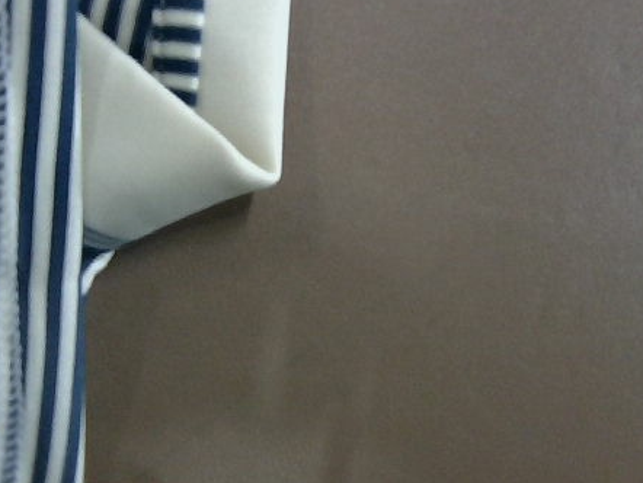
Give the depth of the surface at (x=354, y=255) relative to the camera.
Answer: Approximately 17.0 cm
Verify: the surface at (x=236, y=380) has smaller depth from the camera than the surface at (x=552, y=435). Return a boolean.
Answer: True
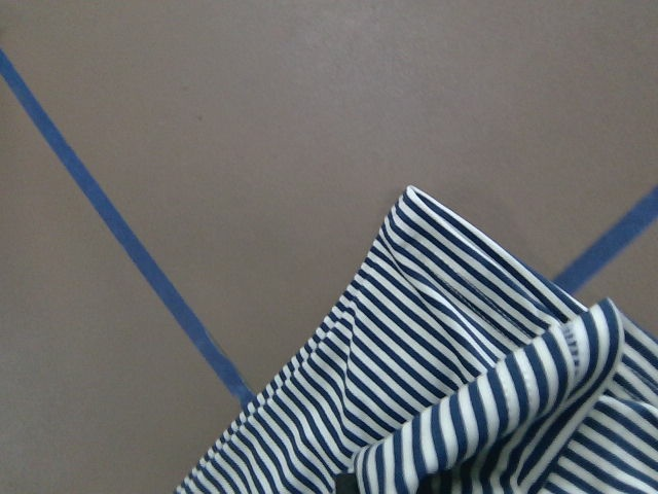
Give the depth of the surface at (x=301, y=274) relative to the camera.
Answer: Approximately 23.1 cm
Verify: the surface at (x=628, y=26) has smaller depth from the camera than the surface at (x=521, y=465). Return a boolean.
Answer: False
